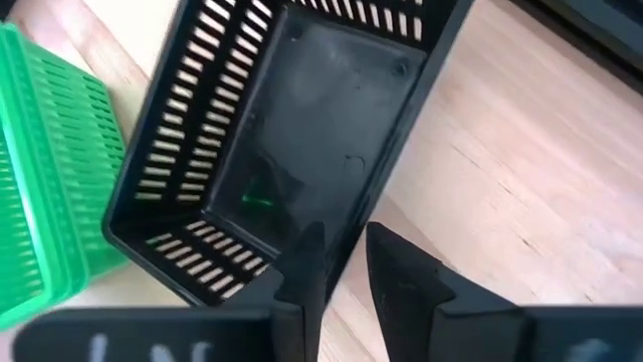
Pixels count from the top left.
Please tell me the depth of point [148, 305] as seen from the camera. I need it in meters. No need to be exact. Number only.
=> 0.22
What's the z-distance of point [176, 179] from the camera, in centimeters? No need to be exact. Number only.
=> 17
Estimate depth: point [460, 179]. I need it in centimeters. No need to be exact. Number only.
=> 15
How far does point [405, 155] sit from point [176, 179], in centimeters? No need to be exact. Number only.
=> 12
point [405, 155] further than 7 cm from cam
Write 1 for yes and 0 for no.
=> 1
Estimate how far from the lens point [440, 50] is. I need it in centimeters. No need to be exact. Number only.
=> 10
